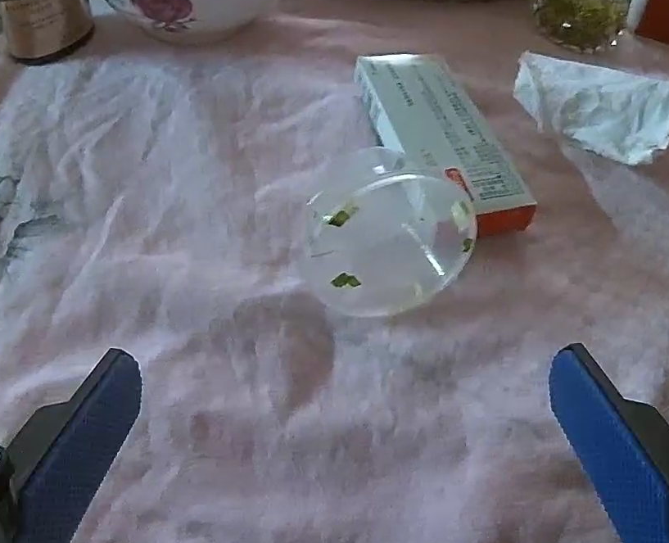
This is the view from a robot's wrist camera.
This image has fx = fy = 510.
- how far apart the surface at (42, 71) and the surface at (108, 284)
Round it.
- 17 cm
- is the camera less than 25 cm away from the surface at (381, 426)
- yes
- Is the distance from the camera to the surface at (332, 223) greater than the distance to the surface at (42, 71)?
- no
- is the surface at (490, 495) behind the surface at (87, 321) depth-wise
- no
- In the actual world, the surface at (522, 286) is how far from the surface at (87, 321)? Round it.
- 16 cm
